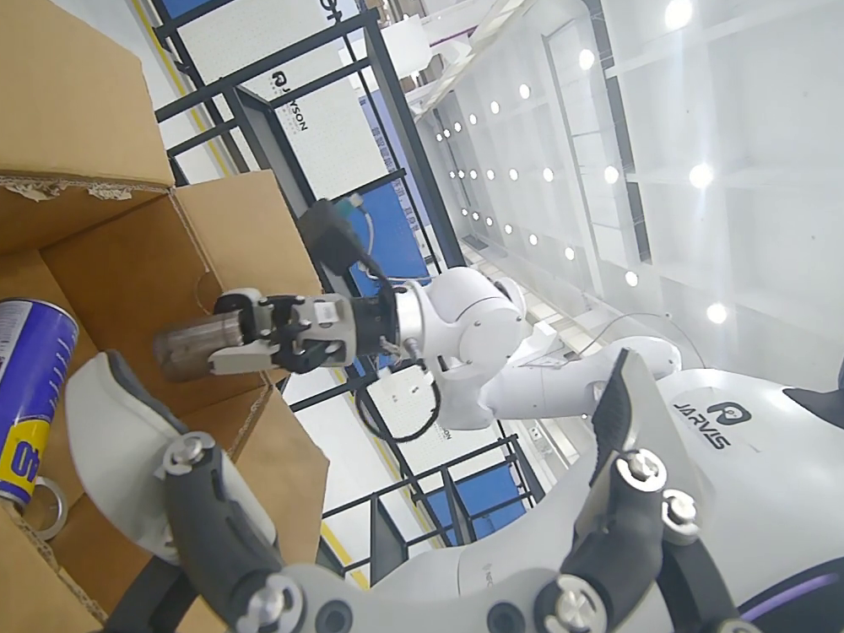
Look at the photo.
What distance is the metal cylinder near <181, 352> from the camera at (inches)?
The camera is 12.7in from the metal cylinder near <181, 352>.
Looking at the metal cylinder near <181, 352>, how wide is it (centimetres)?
4.3cm, roughly.
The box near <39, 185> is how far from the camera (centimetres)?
Somewhere near 23.3cm.
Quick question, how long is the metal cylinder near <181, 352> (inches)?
Roughly 2.7in.
